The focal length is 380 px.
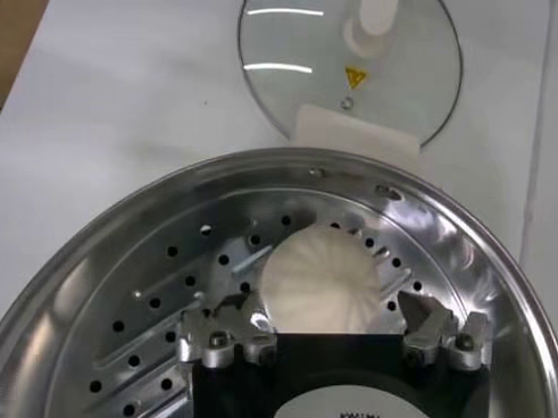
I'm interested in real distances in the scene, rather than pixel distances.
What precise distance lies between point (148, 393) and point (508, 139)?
487 millimetres

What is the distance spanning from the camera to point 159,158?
410 millimetres

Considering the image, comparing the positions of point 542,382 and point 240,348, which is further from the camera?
point 542,382

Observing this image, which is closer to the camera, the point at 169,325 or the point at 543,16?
the point at 169,325

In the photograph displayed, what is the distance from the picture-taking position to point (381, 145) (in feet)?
0.80

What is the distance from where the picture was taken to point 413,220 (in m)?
0.24

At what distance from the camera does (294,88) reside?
1.453 ft

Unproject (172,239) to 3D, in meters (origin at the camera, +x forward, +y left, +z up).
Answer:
(0.248, 0.068, -0.019)

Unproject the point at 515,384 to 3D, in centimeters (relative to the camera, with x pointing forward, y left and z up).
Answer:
(21.2, -14.2, -10.5)

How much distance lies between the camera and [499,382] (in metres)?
0.22

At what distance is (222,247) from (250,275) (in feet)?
0.09

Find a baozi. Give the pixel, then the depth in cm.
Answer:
[321,276], 21.6 cm

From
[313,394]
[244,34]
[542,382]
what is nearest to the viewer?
[313,394]

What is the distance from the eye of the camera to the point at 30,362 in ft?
0.62

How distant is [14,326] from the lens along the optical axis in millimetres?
167

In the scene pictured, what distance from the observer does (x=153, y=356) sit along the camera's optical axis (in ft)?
0.78

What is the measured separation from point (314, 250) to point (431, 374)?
0.330ft

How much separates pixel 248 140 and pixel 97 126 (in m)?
0.16
